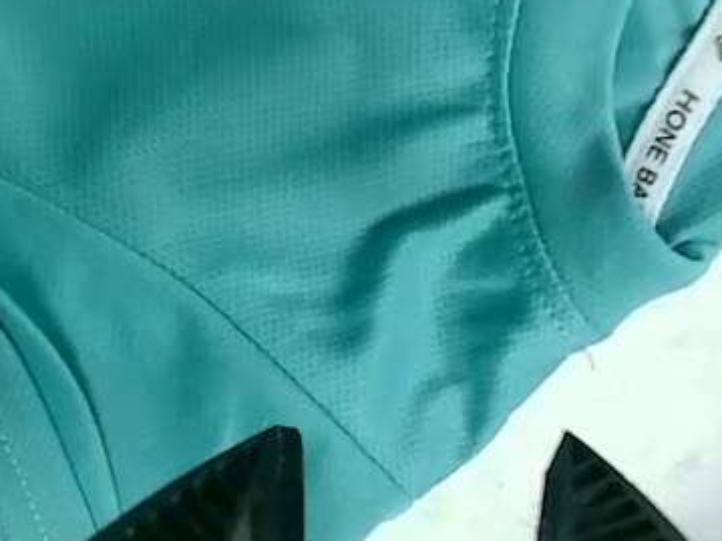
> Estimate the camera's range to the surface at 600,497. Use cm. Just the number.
11.2
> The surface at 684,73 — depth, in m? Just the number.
0.165
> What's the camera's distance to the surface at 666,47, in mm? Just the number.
167
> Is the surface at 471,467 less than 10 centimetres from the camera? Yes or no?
No
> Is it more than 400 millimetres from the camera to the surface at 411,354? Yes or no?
No
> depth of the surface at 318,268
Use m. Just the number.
0.171
